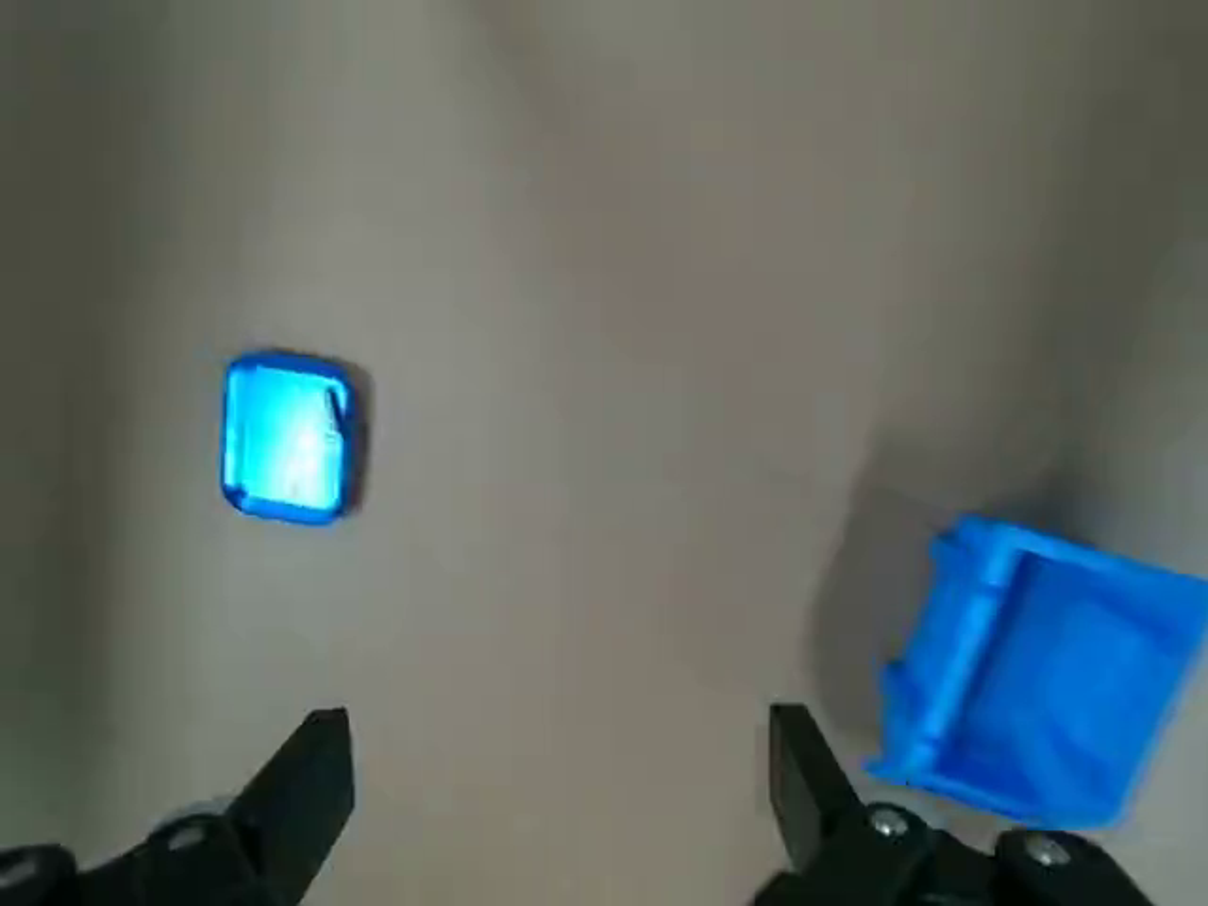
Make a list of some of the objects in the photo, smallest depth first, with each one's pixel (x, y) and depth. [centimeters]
- blue plastic bin: [1037, 680], 44.6 cm
- shiny blue block: [289, 448], 47.9 cm

